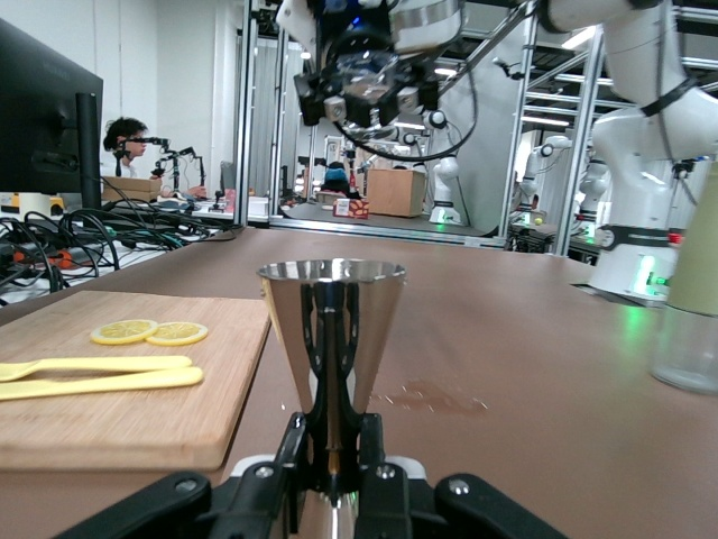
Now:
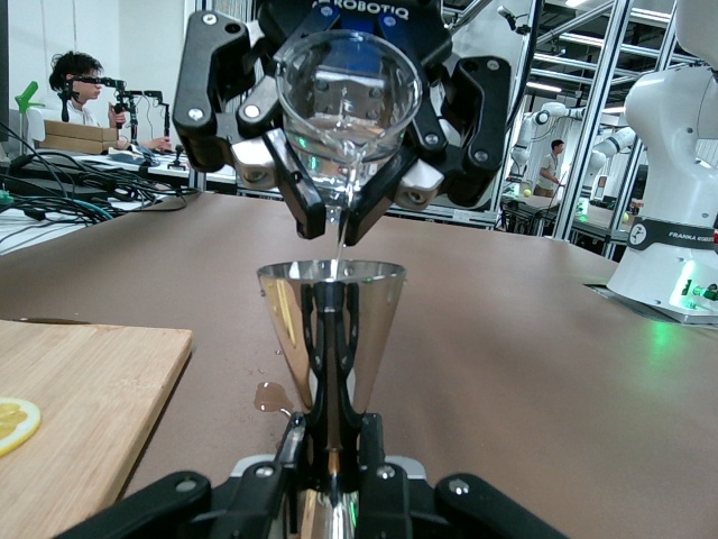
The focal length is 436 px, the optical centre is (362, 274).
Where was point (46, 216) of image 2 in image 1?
[137, 245]
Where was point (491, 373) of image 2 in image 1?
[479, 329]
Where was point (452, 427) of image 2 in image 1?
[448, 350]
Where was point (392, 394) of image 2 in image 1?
[408, 336]
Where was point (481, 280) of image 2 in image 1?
[482, 282]
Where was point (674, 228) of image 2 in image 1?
[635, 231]
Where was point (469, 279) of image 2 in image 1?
[471, 281]
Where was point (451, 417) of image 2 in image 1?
[447, 346]
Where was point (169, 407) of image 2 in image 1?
[268, 337]
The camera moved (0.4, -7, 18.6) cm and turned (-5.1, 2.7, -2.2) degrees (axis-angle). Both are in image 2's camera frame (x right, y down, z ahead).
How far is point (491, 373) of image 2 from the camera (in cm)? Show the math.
In image 1: (479, 329)
Lens distortion: small
With the camera's turn undone = (479, 329) rotated by (5.1, -2.7, 2.2) degrees = (455, 293)
Shift in y = 293 - 373 = -80 px
Pixels from centre = 293 - 274 = 19 px
Depth = (focal length · move down - pixels from centre · move ahead) / shift = (436 · (-7) - 19 · 18.6) / (-80) = (-3052 - 353.4) / (-80) = -3405.4 / (-80) = 42.6 cm
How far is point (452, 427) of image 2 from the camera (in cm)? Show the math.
In image 1: (448, 350)
Lens distortion: small
With the camera's turn undone = (448, 350) rotated by (5.1, -2.7, 2.2) degrees = (424, 313)
Shift in y = 313 - 427 = -114 px
Pixels from centre = 313 - 274 = 39 px
Depth = (focal length · move down - pixels from centre · move ahead) / shift = (436 · (-7) - 39 · 18.6) / (-114) = (-3052 - 725.4) / (-114) = -3777.4 / (-114) = 33.1 cm
